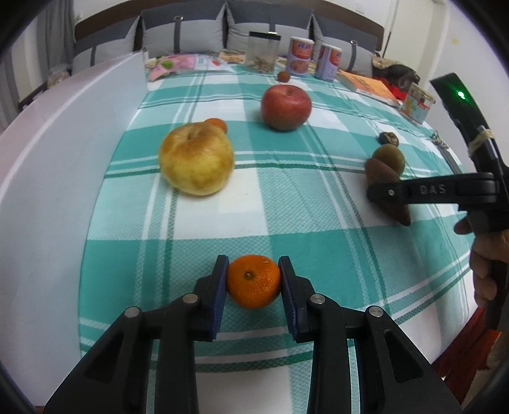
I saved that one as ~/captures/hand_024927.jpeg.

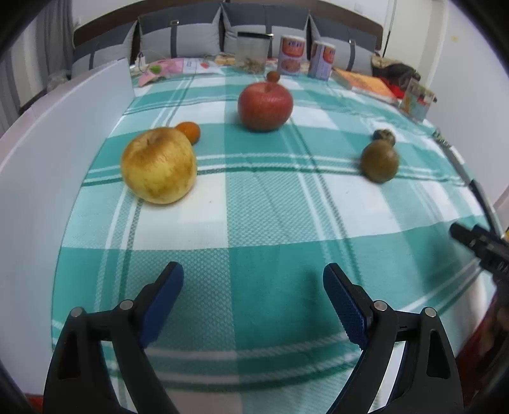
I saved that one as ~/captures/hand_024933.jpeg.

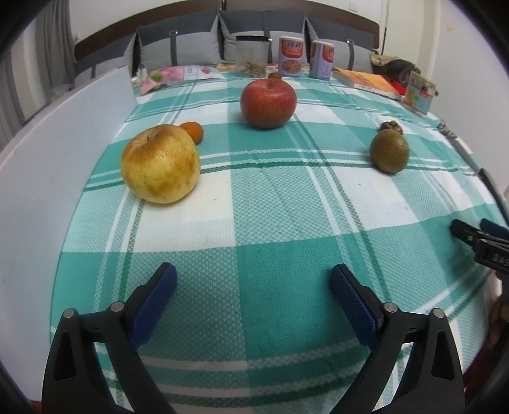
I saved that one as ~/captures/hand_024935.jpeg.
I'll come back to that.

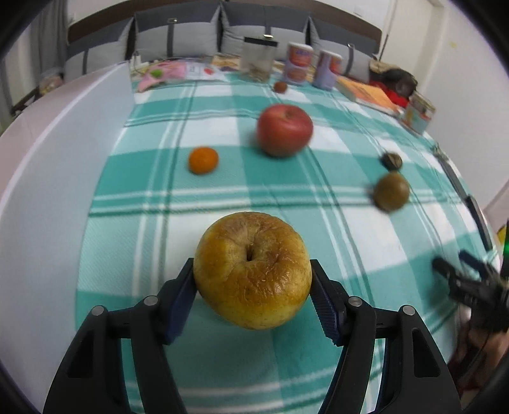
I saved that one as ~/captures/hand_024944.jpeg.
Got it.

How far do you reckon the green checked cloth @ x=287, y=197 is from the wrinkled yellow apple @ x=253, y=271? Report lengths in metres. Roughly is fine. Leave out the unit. 0.12
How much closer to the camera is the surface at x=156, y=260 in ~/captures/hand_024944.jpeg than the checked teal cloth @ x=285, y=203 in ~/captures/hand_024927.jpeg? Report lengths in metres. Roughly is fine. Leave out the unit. 0.03
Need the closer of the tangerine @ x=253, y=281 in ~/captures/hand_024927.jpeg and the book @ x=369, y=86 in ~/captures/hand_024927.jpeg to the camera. tangerine
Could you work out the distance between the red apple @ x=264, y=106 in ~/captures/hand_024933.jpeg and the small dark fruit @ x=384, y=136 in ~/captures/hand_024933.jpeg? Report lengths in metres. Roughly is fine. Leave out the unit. 0.19
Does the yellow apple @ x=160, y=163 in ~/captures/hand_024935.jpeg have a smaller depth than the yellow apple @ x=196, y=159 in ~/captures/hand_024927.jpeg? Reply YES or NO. YES
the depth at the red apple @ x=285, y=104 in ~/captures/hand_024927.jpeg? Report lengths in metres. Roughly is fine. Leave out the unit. 0.21
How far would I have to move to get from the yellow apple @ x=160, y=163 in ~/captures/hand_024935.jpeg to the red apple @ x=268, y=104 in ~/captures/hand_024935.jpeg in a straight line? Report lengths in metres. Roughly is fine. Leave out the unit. 0.14
